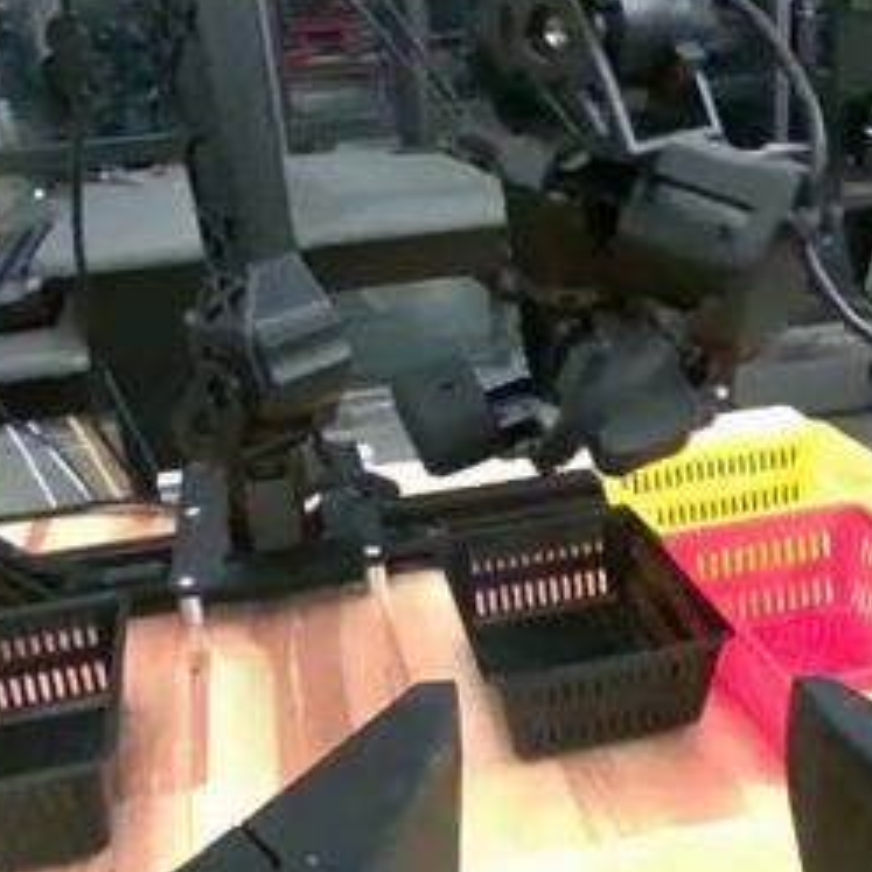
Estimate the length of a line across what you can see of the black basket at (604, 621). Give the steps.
Physical span ≈ 11.9 cm
Edge pixels: (477, 662), (698, 596)
Apparent span = √((698 - 477)² + (662 - 596)²) = 231 px
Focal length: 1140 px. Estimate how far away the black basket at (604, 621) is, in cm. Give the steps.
Depth = focal length · physical span / apparent span = 1140 · 11.9 / 231 = 58.7 cm
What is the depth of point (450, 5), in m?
0.493
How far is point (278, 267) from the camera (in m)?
0.611
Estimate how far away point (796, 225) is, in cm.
46.1
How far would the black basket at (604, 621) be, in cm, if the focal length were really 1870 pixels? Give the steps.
Depth = focal length · physical span / apparent span = 1870 · 11.9 / 231 = 96.3 cm
